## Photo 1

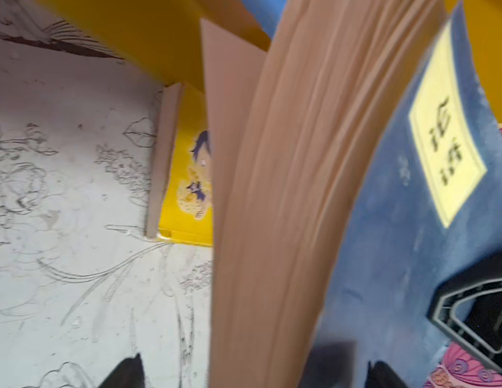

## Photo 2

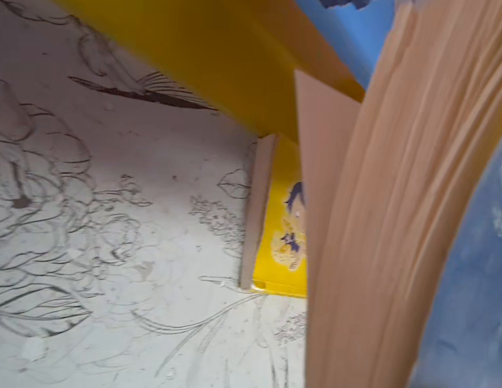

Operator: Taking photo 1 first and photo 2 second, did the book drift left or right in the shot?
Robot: right
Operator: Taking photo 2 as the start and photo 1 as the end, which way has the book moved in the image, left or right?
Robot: left
